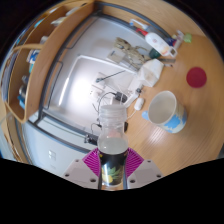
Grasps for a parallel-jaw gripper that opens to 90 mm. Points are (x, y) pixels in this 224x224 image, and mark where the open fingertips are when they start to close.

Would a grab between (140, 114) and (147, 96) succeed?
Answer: No

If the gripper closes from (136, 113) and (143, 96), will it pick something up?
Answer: Yes

